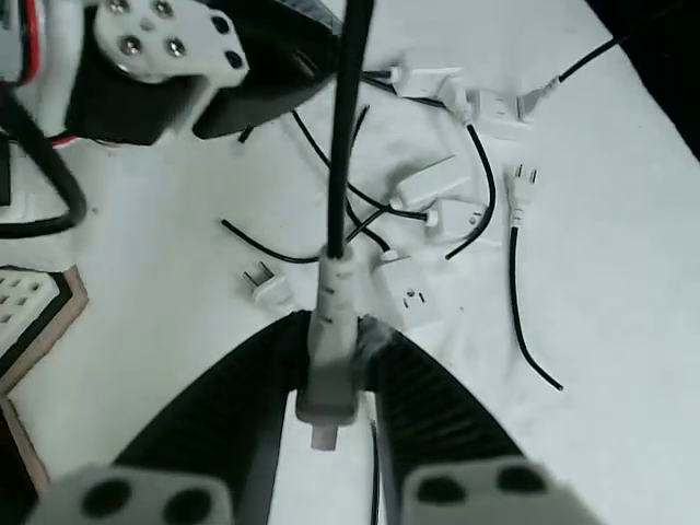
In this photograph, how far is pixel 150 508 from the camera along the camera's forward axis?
0.227 feet

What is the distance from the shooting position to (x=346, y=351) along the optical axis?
120mm

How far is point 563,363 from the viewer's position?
0.347 meters

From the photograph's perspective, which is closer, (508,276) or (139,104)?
(139,104)

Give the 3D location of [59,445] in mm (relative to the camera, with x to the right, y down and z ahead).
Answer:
(-152, 92, 249)

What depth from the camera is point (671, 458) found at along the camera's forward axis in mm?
348

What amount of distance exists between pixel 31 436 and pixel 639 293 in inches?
16.15

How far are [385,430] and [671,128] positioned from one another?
18.81 inches

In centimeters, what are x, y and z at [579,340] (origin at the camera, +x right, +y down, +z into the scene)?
(15.7, 5.6, 35.6)

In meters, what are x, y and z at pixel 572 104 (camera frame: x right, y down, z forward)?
(0.182, -0.136, 0.426)

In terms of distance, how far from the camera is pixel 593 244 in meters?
0.386

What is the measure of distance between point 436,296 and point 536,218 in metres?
0.110

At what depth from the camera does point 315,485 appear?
278mm

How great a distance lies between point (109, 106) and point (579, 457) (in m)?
0.336

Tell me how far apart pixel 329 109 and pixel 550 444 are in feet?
0.901

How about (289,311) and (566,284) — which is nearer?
(289,311)

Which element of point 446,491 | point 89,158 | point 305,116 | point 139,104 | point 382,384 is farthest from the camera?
point 305,116

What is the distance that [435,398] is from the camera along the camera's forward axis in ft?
0.335

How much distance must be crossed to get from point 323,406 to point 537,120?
0.360 metres

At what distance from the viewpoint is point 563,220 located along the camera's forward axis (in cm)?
38.5

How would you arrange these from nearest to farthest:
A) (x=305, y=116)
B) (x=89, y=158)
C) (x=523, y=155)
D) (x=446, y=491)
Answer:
(x=446, y=491) < (x=89, y=158) < (x=305, y=116) < (x=523, y=155)

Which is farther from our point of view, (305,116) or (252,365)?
(305,116)

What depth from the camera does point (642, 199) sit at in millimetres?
415
